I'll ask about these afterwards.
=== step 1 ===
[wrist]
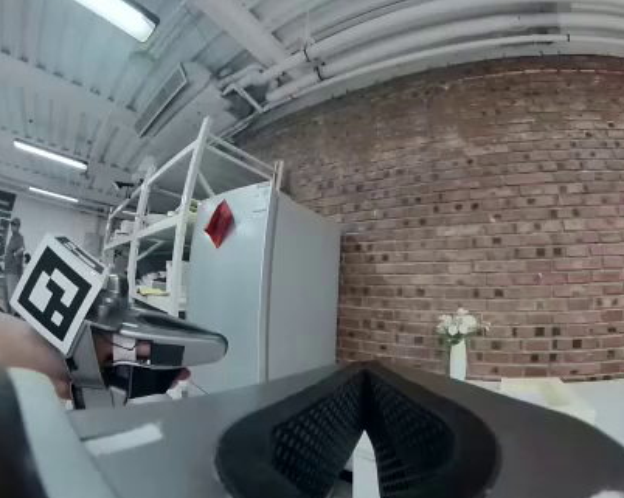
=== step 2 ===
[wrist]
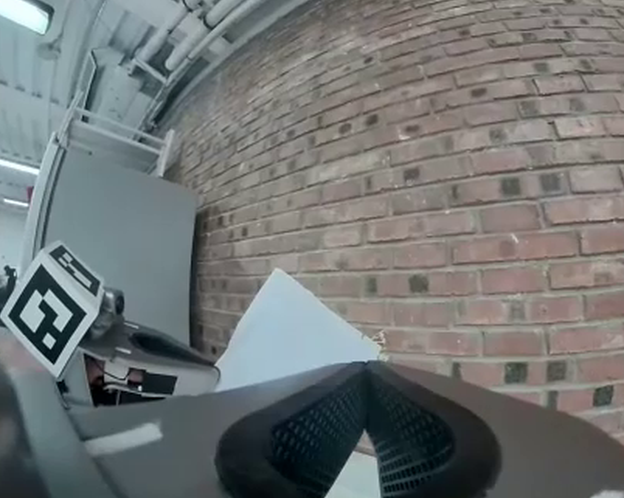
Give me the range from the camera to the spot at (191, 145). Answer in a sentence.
The photo places the spot at (191, 145) at a depth of 1239 mm.
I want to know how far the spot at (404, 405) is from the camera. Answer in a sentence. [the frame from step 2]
By my estimate, the spot at (404, 405) is 71 mm from the camera.
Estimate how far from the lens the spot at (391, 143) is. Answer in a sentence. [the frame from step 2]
The spot at (391, 143) appears at a camera distance of 499 mm.
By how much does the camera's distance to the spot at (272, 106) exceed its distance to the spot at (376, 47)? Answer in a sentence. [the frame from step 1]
From the camera, the spot at (272, 106) is more distant than the spot at (376, 47) by 624 mm.
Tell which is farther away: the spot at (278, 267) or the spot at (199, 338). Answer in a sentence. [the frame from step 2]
For the spot at (278, 267) versus the spot at (199, 338), the deeper object is the spot at (199, 338).
